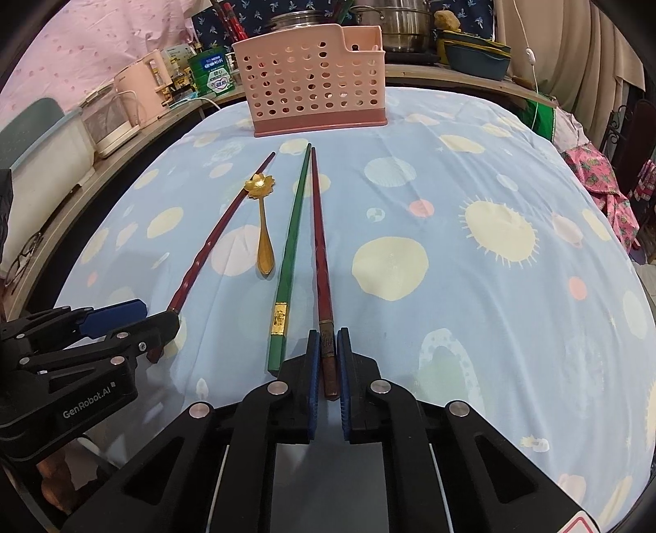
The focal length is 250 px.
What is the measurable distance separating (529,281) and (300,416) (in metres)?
0.155

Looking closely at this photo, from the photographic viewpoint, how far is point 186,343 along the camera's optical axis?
135mm

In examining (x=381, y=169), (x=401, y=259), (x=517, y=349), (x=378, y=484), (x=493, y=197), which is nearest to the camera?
(x=378, y=484)

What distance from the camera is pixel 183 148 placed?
0.339m

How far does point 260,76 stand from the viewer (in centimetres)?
23.5

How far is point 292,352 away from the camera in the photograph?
0.411 feet

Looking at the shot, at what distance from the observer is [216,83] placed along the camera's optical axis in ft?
1.909

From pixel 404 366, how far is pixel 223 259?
0.138m

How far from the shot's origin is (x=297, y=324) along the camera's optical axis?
134mm

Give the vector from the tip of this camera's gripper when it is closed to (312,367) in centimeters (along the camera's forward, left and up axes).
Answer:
(-4.0, 0.7, 0.3)

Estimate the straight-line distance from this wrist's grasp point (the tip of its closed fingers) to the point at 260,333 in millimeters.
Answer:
39

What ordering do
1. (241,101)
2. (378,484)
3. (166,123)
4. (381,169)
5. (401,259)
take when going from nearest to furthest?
(378,484), (401,259), (381,169), (166,123), (241,101)

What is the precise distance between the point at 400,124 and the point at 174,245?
11.32 inches

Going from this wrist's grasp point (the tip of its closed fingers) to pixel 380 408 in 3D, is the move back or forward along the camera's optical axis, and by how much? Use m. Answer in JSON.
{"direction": "back", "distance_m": 0.061}

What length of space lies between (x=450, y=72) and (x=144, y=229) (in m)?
0.841

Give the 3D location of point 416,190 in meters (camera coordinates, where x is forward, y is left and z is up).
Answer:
(0.187, -0.069, 0.068)

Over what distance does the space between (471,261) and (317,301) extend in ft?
0.323

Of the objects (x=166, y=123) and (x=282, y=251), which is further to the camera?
(x=166, y=123)

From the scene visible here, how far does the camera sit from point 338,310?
0.137 meters

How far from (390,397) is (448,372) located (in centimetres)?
5.6

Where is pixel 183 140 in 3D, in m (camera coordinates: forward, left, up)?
(0.371, 0.275, 0.254)

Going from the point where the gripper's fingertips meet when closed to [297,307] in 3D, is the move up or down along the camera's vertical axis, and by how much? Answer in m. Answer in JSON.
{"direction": "up", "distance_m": 0.019}

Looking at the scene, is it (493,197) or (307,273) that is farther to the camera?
(493,197)

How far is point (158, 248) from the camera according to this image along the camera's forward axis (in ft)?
0.637

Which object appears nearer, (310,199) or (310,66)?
(310,199)

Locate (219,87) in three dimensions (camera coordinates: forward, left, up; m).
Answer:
(0.597, 0.357, 0.607)

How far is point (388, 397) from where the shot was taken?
2.72 inches
